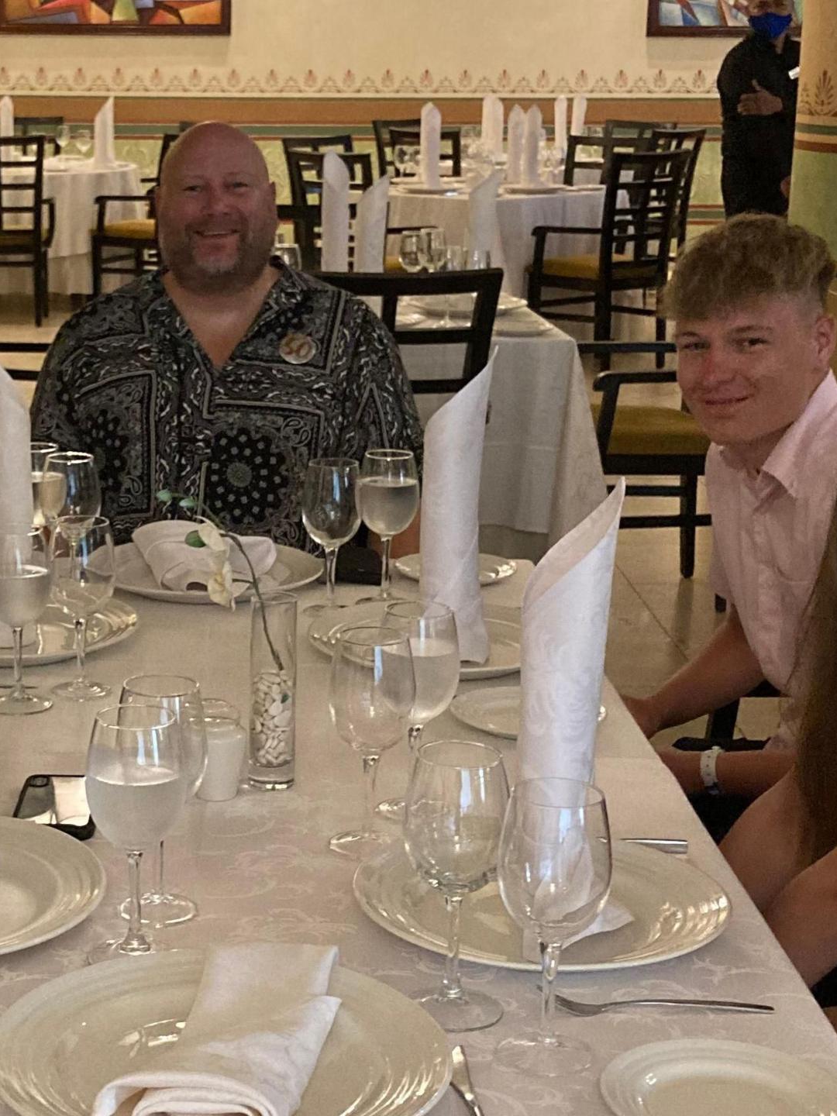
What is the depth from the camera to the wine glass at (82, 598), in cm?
210.4
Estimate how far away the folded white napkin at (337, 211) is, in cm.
557.4
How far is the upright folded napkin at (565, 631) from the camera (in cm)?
150.0
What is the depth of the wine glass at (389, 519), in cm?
225.4
